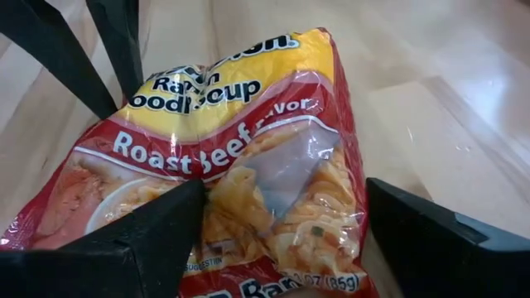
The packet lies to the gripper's left.
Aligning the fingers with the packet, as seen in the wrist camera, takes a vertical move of 29 mm up.
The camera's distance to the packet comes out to 100 mm.
